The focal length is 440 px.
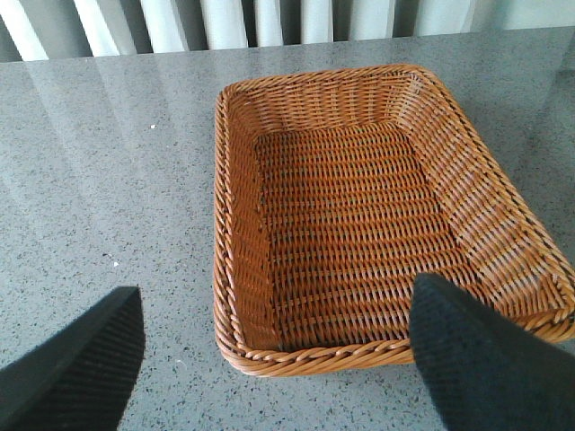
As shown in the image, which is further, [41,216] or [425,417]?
[41,216]

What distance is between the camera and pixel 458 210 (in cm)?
39.6

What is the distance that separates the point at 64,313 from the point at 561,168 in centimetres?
50.0

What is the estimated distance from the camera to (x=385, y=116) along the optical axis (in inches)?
20.26

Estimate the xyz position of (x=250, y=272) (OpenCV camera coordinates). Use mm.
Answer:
(-29, 59, 338)

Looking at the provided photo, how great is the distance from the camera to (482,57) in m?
0.64

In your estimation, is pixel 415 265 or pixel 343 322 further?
pixel 415 265

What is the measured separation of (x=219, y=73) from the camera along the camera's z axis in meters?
0.63

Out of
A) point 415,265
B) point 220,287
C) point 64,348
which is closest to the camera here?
point 64,348

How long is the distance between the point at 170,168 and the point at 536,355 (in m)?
0.45

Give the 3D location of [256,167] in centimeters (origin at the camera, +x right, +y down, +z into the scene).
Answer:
(-3.3, -2.9, 46.1)

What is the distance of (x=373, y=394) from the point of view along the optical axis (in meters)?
0.31

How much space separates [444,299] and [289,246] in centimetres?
30.1

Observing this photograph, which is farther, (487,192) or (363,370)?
(487,192)

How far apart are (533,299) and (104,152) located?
0.45 metres

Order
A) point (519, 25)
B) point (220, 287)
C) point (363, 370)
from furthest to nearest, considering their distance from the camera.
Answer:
point (519, 25) → point (363, 370) → point (220, 287)

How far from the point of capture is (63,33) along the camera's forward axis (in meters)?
0.67

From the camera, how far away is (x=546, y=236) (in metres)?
0.32

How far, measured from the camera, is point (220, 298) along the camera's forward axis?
0.29 m

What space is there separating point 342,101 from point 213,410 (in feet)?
1.12

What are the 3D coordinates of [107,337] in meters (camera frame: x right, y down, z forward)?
(-0.035, 0.027, 0.086)

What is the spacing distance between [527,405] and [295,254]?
1.049ft

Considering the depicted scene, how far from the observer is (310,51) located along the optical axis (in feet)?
2.21
